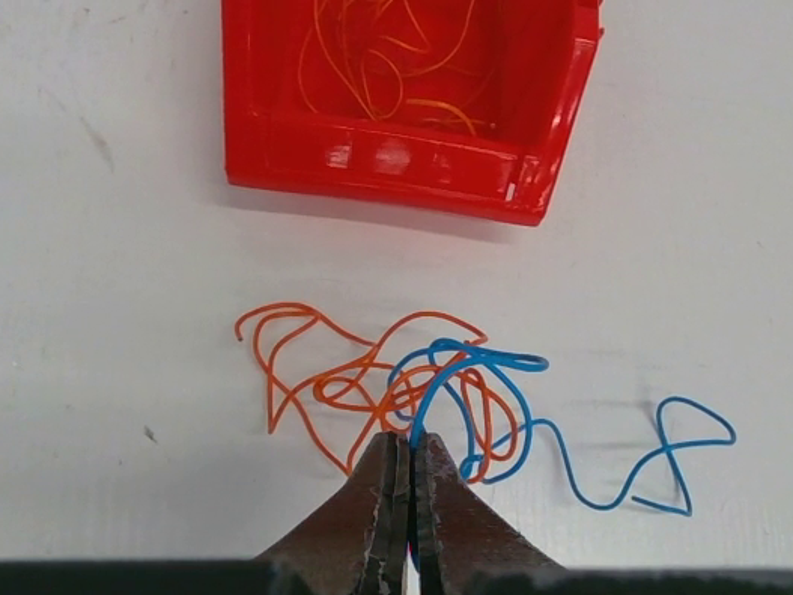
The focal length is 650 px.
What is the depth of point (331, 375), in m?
0.257
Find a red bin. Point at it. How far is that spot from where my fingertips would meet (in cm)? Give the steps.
Where the fingertips would meet: at (409, 449), depth ~ 14.9 cm
Red bin: at (405, 98), depth ~ 27.7 cm
Ahead = object depth - fingertip depth = 27.7 - 14.9 = 12.8 cm
Right of the fingertips ~ -0.3 cm
Down from the fingertips ~ -13.4 cm
Straight-line distance = sqrt(ahead**2 + right**2 + down**2) = sqrt(12.8**2 + (-0.3)**2 + (-13.4)**2) = 18.5 cm
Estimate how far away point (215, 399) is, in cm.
24.9
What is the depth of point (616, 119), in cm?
30.7
